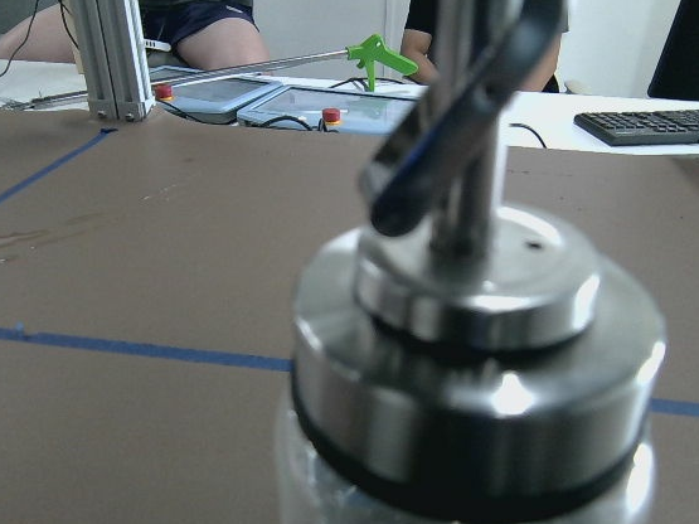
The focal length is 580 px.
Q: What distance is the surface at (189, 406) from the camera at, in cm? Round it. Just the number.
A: 29
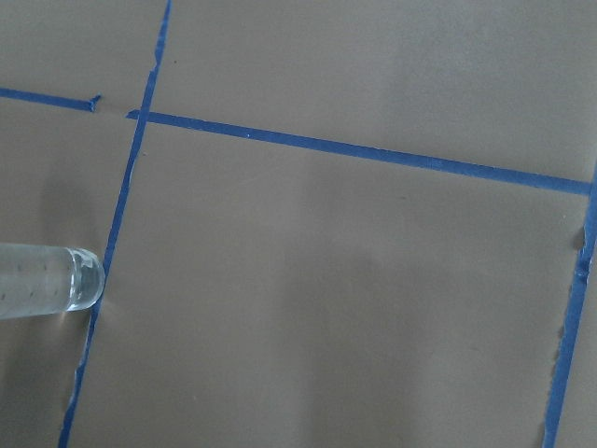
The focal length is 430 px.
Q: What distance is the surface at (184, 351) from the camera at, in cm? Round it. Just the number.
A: 39
